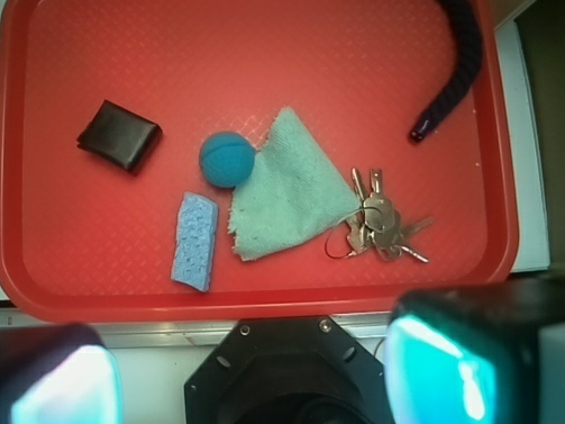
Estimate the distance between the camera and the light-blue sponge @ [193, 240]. 26.5cm
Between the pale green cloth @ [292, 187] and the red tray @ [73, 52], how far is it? 21.0cm
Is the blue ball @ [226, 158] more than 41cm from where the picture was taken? nope
